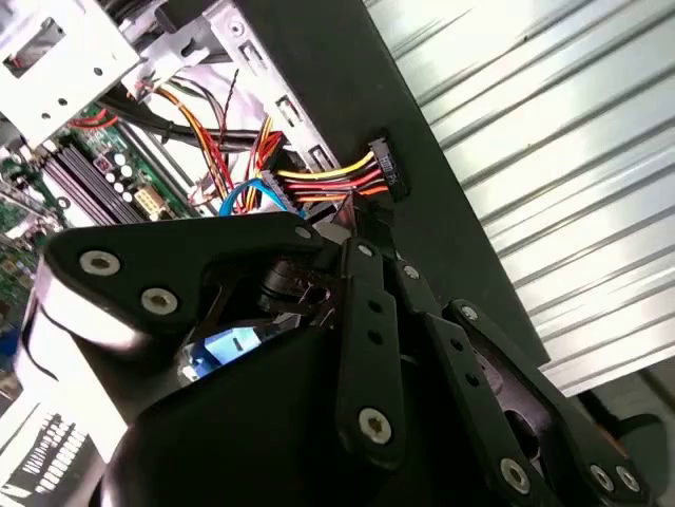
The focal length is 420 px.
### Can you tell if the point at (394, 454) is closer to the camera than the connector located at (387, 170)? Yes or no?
Yes.

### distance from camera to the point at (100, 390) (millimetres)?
65 mm.

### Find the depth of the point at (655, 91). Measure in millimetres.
312 mm.

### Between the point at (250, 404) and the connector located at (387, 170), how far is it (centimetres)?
10.3 cm.

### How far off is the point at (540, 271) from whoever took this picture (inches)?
15.4 in.

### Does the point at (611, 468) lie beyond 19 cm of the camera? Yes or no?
No.

